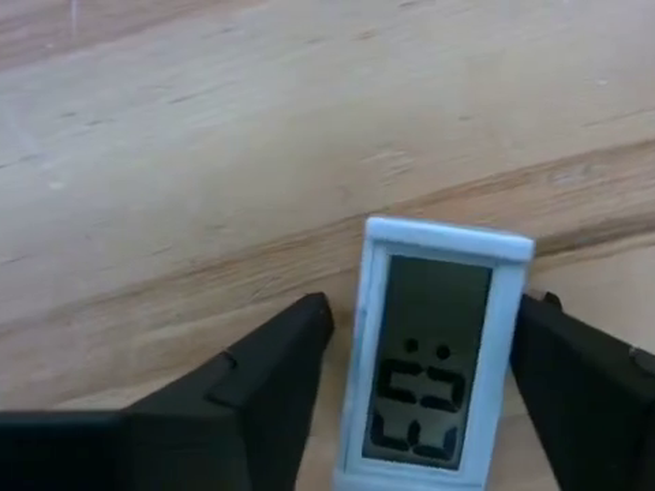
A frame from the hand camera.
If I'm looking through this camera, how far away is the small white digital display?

9.8 centimetres

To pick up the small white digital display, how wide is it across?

2.2 centimetres

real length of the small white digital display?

4.7 centimetres

